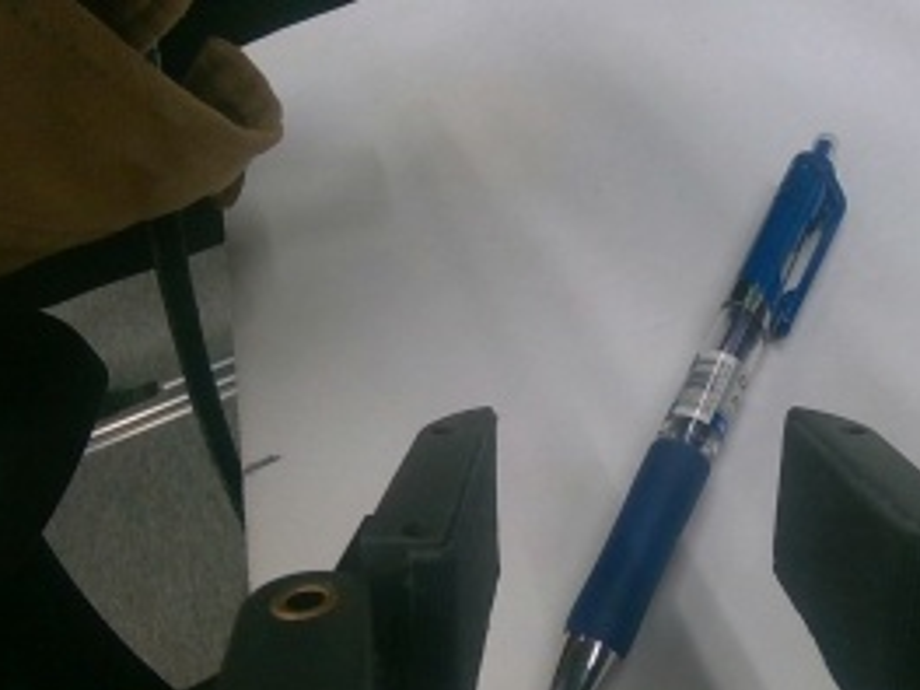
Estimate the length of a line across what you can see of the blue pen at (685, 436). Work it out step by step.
Physical size ≈ 1.1 cm
Opposite edges: (661, 424), (714, 451)
Size in the image = √((714 − 661)² + (451 − 424)²) = 59 px
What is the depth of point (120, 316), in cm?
126.8
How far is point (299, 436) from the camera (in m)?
0.17
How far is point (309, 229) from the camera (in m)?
0.22
